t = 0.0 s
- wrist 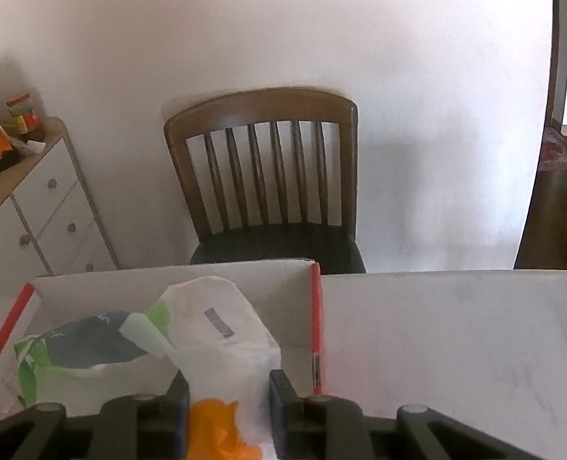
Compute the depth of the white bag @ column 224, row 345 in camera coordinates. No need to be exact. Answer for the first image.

129 millimetres

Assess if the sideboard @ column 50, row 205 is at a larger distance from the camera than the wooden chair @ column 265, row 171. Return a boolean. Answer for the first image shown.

false

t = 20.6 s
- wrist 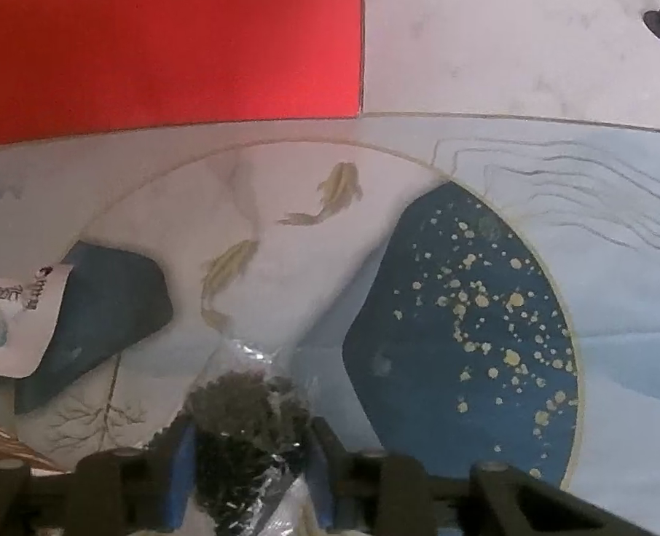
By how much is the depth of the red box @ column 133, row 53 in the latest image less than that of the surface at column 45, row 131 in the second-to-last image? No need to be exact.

743 millimetres

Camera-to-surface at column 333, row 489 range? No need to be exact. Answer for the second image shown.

96 millimetres

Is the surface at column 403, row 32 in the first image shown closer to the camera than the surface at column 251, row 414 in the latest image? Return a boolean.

false

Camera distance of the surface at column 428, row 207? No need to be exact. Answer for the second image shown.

264 millimetres

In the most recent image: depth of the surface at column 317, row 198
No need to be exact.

265 millimetres

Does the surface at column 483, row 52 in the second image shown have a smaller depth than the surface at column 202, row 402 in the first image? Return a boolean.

false

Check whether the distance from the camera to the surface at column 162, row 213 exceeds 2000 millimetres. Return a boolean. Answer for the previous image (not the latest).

false

